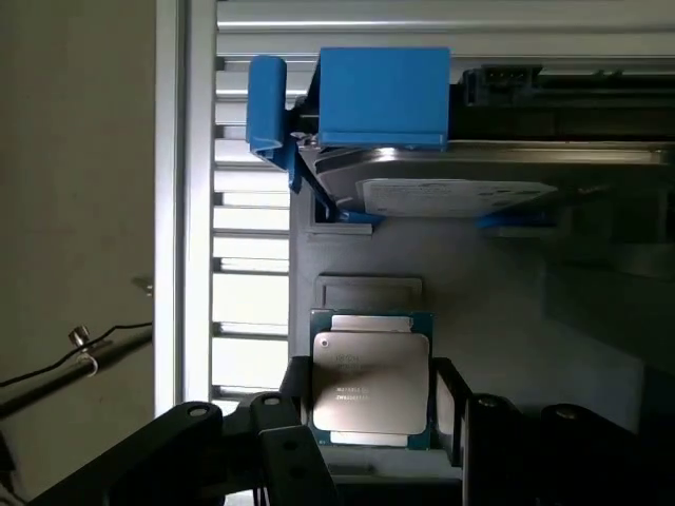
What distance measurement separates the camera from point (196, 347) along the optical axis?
0.254 meters

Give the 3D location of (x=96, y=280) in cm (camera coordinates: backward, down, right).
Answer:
(-113.8, 6.4, -66.4)

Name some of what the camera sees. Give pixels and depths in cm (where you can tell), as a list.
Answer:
- shallow square pocket (369,290): 22.6 cm
- hard drive (454,195)
- cpu (371,380): 14.0 cm
- blue bracket (380,94): 8.1 cm

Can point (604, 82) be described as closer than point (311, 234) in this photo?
Yes

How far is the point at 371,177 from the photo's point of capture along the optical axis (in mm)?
112

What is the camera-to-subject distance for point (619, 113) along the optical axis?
0.083 metres

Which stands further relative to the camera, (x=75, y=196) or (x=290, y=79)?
(x=75, y=196)

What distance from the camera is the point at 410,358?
13.9 cm

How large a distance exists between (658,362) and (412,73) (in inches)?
5.28

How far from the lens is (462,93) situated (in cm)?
8.7

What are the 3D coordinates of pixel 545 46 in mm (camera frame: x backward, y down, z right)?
(-229, -117, 116)

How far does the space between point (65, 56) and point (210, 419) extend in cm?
137.8

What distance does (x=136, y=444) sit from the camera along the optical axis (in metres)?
0.083

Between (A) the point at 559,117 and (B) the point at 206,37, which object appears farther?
(B) the point at 206,37

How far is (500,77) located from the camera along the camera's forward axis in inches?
3.31

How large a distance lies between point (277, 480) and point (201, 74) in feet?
0.776

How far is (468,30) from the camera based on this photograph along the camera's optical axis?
0.231m

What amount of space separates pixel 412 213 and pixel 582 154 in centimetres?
11.9
